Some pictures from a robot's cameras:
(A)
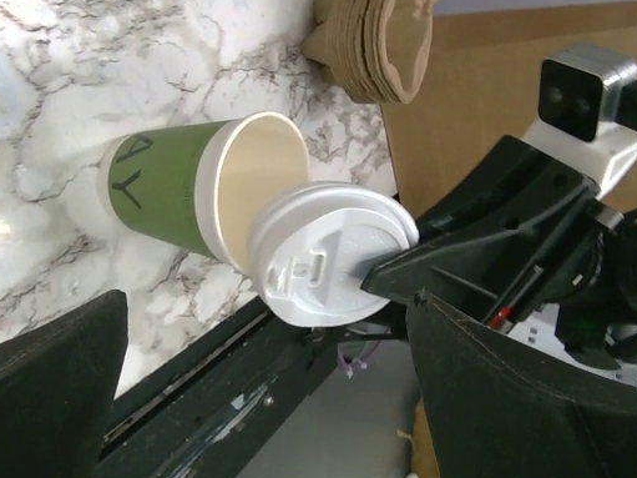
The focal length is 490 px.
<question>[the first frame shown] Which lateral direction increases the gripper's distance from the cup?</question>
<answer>right</answer>
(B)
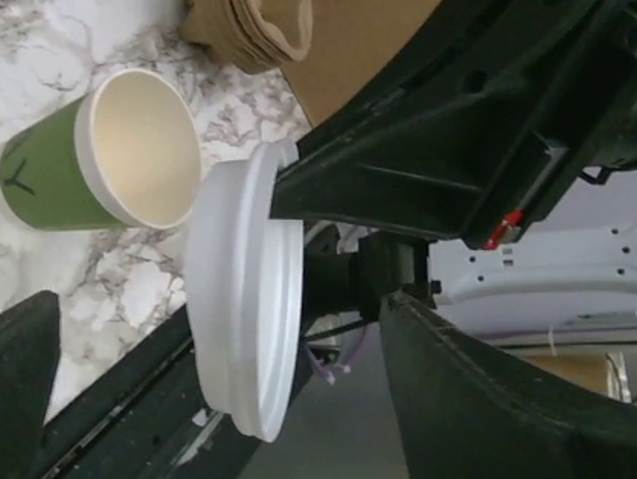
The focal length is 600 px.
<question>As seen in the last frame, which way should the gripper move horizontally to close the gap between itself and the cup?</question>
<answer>left</answer>
